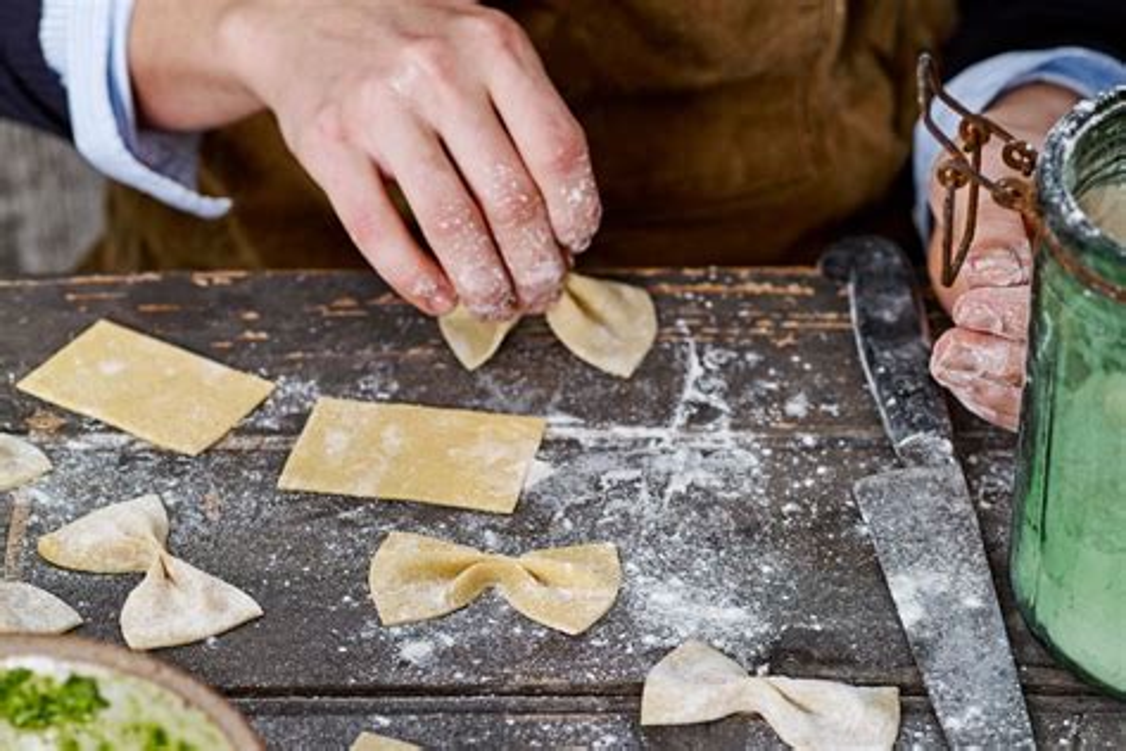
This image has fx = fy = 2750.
How far off is the spot at pixel (217, 642) from whoever took this picture? Report lengths in millimeters. Roughly is fine. Just the number.
Answer: 778
Looking at this photo, what's the depth of the metal wire handle seen at (972, 167)? Report lengths in millimeters. Roughly is fine. Just the number.
Answer: 721
Estimate how far from the lens the knife handle seen at (894, 345) is. Report lengths in millimeters. Roughly is fine. Just the number.
Answer: 870
What's the distance from my viewpoint to the farfalle pasta seen at (476, 571)? Report lengths in millimeters. Roughly is fine. Just the number.
Answer: 790
is the pasta dough seen at (414, 455) further away than 400mm from cam
Answer: yes
2000mm — is the spot at pixel (421, 274) closer than that to the camera?
Answer: yes
What's the range from the camera to the spot at pixel (143, 77)? Report lengths in millimeters. Roughly is fine. Just the number.
Answer: 952
